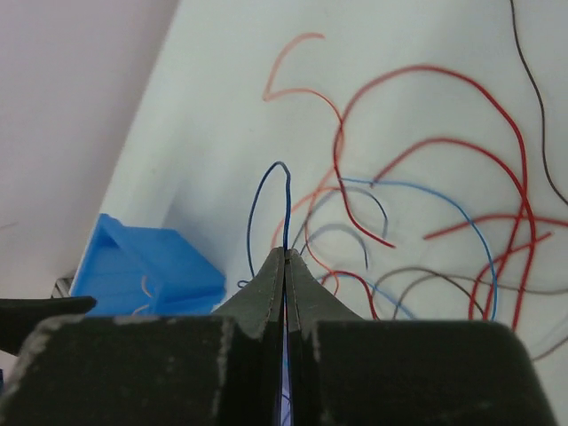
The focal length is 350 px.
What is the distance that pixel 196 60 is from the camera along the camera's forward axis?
0.517 metres

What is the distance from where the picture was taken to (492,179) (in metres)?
0.295

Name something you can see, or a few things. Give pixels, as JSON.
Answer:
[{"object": "thin blue wire", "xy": [288, 204]}]

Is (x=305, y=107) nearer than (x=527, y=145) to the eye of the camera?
No

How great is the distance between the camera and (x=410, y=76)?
34.0cm

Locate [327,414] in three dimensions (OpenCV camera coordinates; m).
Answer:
(0.003, 0.017, 0.030)

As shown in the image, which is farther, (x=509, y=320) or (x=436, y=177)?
(x=436, y=177)

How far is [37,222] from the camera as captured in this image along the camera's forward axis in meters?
0.616

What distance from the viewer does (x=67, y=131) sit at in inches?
22.44

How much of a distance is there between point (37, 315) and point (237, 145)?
0.284m

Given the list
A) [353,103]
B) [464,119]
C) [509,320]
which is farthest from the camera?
[353,103]

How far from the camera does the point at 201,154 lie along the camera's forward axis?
49.6 cm

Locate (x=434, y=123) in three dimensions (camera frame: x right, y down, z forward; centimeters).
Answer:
(13.8, -8.6, 32.5)

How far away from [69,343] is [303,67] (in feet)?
1.388

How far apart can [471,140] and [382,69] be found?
0.118m

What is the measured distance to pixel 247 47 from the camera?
1.518ft

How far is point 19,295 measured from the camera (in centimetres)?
66.7
